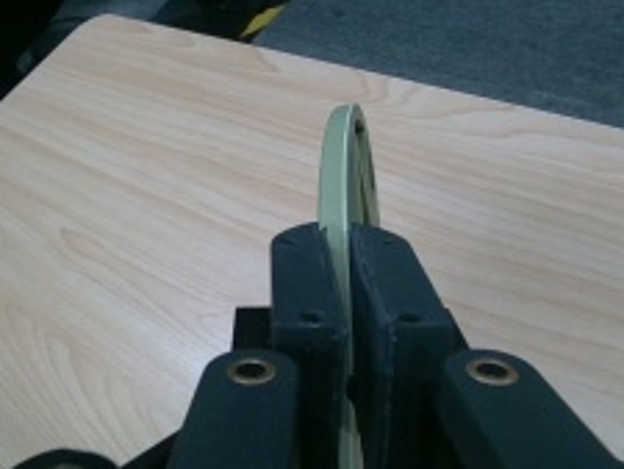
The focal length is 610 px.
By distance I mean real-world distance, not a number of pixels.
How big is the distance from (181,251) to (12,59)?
3.701 ft

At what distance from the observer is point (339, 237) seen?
0.114 meters

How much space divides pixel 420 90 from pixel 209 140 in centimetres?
13.3

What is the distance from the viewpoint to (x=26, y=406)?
0.993 ft

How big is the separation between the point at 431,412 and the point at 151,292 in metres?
0.266

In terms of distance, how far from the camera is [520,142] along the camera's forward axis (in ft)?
1.047

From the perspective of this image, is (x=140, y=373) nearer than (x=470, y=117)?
Yes

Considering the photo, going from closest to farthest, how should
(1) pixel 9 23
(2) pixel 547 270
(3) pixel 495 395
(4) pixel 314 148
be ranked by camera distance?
1. (3) pixel 495 395
2. (2) pixel 547 270
3. (4) pixel 314 148
4. (1) pixel 9 23

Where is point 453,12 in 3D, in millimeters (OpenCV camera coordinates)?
(304, -479, 1316)

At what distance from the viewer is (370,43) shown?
1333mm

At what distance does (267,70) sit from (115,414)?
0.240 m

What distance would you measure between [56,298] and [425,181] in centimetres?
21.7

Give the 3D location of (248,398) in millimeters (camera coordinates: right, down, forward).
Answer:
(-7, 18, 66)

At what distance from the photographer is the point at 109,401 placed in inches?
11.52

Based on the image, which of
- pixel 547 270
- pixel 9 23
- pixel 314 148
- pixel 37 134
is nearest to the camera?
pixel 547 270

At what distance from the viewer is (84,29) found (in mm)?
497

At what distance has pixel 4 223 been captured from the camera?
15.21 inches

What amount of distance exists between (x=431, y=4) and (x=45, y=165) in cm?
114.1

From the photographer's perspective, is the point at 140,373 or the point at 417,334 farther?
the point at 140,373

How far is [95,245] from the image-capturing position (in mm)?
355

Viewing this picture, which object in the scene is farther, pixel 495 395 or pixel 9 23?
pixel 9 23

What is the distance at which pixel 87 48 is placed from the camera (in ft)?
1.574

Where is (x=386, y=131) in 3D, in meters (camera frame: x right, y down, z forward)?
(0.042, -0.059, 0.347)
